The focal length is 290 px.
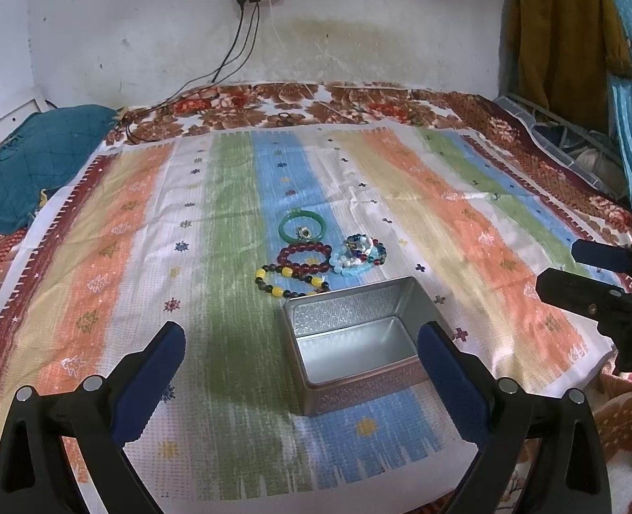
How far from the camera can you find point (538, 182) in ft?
2.30

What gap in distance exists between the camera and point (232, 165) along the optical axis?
0.59m

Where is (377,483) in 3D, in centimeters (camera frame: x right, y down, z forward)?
(5.5, 19.3, 18.3)

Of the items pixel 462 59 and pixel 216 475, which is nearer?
pixel 216 475

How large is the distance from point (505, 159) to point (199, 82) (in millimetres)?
1132

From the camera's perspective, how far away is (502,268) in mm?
404

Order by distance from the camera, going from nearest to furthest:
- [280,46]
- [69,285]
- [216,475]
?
[216,475], [69,285], [280,46]

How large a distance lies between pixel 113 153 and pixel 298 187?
592mm

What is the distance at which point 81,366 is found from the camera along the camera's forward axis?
0.755 feet

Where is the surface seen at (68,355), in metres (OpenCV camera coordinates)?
(-0.297, 0.126, 0.235)

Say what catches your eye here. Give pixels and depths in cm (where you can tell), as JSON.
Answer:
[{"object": "open tin", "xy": [357, 334], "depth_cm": 31.0}, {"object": "bracelets", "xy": [317, 260]}]

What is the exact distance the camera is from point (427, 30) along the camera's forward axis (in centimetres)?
83.8

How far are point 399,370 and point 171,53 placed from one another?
1.13 meters

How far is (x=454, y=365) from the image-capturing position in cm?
8.1

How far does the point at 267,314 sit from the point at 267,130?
0.62 metres

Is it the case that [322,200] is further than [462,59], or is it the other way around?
[462,59]

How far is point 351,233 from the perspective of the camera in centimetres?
44.4

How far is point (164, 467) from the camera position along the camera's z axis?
17.6cm
